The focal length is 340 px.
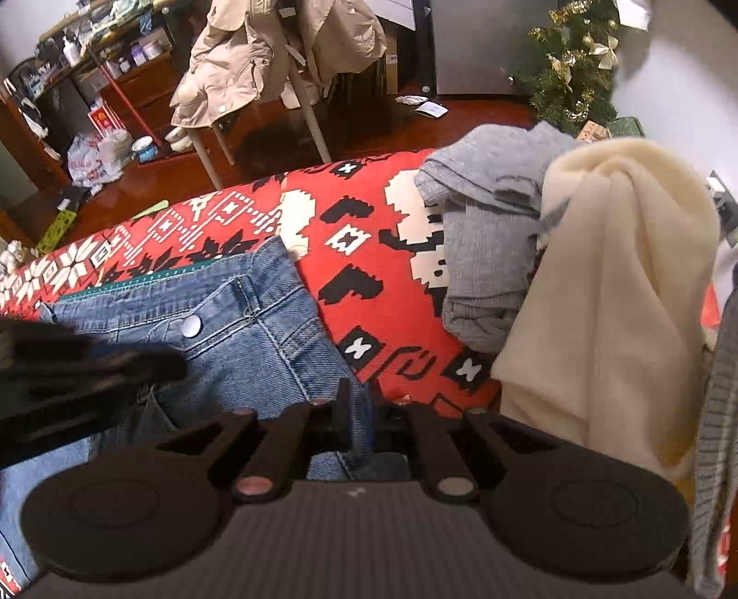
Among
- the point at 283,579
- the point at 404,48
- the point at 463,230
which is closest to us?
the point at 283,579

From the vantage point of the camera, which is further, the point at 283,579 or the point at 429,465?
the point at 429,465

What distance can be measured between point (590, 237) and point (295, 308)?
6.80 inches

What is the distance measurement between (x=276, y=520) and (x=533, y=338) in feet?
0.456

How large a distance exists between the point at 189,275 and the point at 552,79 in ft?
3.784

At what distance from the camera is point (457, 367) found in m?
0.188

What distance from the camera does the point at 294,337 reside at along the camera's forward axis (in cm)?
20.4

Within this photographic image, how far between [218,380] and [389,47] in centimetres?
139.0

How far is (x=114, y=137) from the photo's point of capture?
4.351ft

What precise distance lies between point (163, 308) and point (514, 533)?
269mm

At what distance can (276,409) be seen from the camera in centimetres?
18.4

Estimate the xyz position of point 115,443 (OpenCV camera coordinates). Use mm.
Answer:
(-169, 98, 181)

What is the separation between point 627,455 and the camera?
9.3 cm

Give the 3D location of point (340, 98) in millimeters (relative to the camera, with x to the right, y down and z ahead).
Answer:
(-68, -872, 1269)

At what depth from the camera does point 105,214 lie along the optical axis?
4.238 ft

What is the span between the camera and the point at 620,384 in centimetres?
10.5

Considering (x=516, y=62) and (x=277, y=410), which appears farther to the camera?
(x=516, y=62)

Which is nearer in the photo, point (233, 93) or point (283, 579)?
point (283, 579)

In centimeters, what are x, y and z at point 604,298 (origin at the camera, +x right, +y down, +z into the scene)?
(10.6, -0.2, 11.9)

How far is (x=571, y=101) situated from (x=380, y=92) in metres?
0.787

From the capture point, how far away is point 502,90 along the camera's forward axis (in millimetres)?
1107

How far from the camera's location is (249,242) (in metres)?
0.271

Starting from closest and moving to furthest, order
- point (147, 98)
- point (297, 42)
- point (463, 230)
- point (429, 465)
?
point (429, 465) → point (463, 230) → point (297, 42) → point (147, 98)
